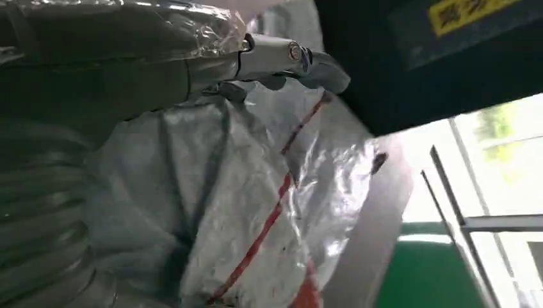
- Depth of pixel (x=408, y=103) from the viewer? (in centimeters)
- about 24.3 centimeters
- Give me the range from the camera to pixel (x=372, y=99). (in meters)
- about 0.261 meters
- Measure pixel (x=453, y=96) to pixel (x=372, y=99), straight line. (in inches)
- about 2.6 inches
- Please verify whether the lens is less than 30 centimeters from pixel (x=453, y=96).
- yes
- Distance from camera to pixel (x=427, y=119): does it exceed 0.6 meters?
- no
